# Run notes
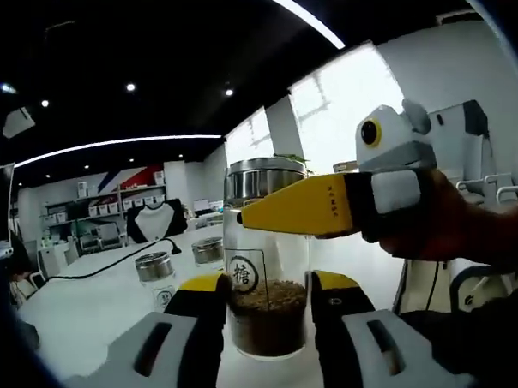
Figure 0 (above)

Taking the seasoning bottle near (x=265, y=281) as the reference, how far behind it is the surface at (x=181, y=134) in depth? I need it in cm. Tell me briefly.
The gap is 345.8 cm.
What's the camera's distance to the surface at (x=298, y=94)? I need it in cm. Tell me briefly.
263.2 cm.
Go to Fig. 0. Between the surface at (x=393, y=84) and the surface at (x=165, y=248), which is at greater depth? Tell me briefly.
The more distant is the surface at (x=393, y=84).
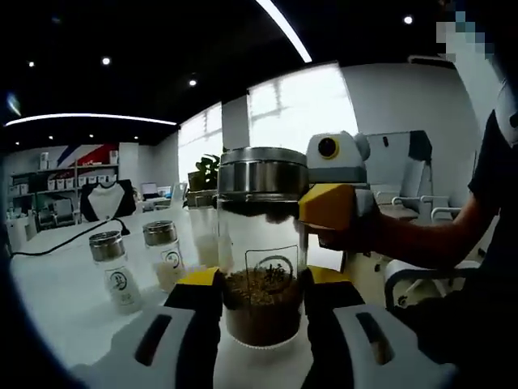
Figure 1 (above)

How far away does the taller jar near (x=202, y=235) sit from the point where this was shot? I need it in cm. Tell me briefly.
About 24.0 cm from the camera.
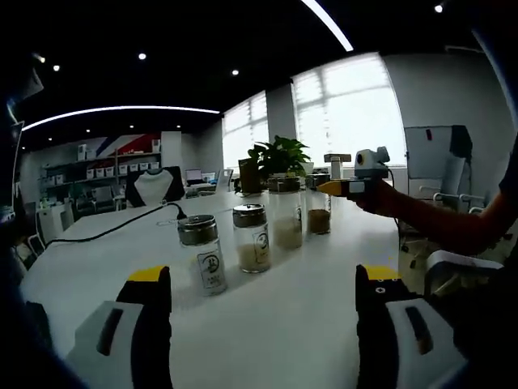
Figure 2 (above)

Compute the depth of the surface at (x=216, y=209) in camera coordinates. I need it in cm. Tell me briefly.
Approximately 69.1 cm.
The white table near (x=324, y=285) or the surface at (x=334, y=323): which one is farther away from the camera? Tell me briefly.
I think the white table near (x=324, y=285).
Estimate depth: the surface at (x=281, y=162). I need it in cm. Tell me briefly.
Approximately 100.7 cm.
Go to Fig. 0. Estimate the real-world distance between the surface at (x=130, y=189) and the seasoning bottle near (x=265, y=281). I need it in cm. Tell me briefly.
I get 523.5 cm.
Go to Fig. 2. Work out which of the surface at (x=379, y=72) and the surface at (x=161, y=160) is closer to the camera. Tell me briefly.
The surface at (x=379, y=72), it seems.
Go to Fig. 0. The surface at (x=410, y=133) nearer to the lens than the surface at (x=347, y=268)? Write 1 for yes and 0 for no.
1
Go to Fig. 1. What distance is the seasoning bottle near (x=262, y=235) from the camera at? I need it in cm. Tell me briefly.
It's 7.8 cm away.
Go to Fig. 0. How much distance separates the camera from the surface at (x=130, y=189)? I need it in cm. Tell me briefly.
That's 397.2 cm.
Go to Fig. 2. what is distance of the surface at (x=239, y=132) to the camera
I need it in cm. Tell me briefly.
Estimated at 379.2 cm.
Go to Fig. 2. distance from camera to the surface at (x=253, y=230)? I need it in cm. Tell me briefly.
The surface at (x=253, y=230) sits about 20.7 cm away.
